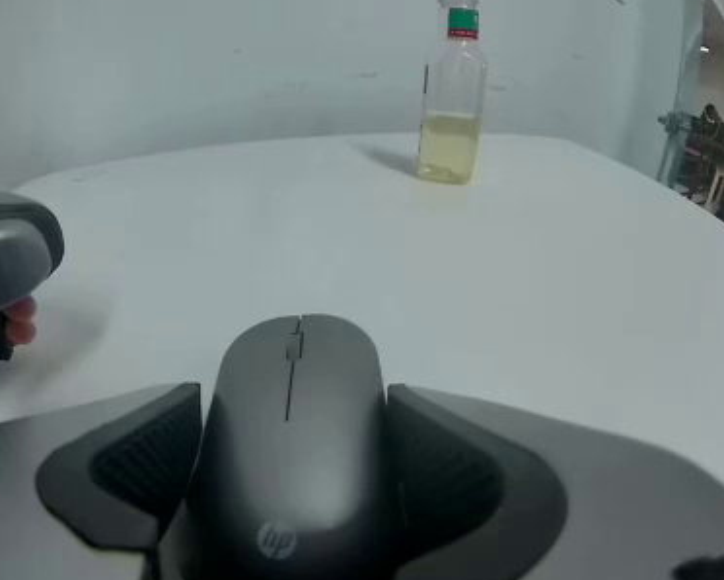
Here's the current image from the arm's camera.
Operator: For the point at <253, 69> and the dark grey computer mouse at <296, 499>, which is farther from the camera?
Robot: The point at <253, 69>.
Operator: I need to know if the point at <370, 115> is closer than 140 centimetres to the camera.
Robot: Yes.
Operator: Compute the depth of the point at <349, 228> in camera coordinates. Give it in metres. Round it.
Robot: 0.23 metres.
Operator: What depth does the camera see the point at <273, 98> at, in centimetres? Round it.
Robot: 51 centimetres.
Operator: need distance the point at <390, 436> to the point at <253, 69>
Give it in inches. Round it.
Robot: 25 inches.
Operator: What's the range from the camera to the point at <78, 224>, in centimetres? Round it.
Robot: 21 centimetres.
